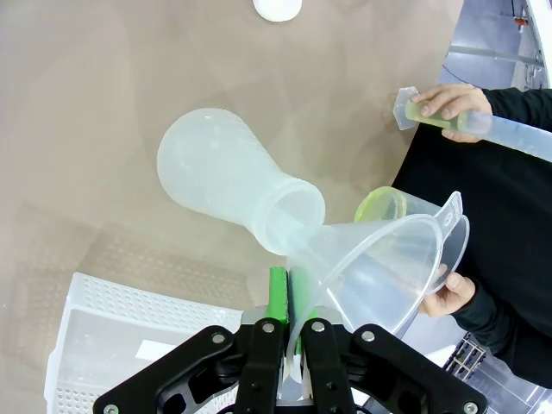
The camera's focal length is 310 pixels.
<question>How far back from the lens is the point at (145, 211)? A rough figure will do.</question>
<answer>approximately 298 mm</answer>
<question>Next: the point at (217, 321) or the point at (101, 197), which is closer to the camera?</question>
<answer>the point at (101, 197)</answer>
<question>For this image, determine the depth of the point at (277, 80). A rough figure will do.</question>
<answer>approximately 319 mm</answer>
